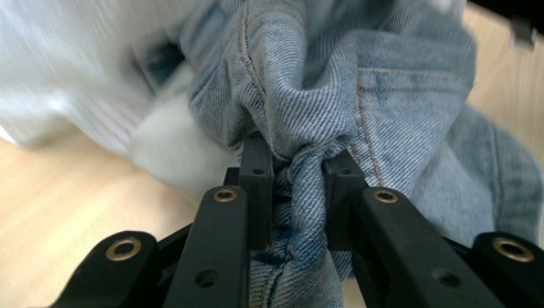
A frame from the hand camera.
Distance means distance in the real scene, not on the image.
**Determine the distance from point (300, 286) to point (130, 170).**
Roughly 13.0 cm.

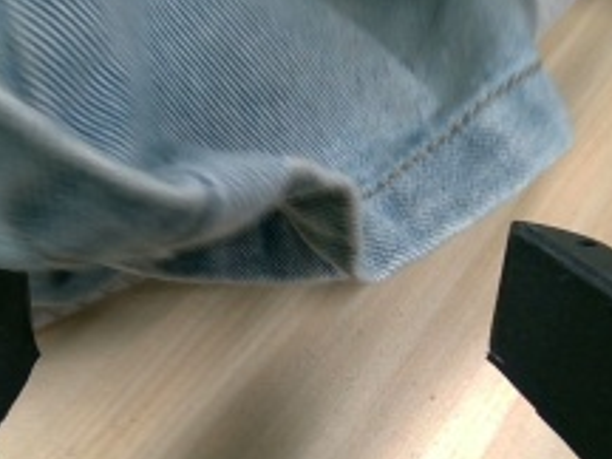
**Determine the distance from point (253, 378) to point (83, 123).**
Roughly 9.4 cm.

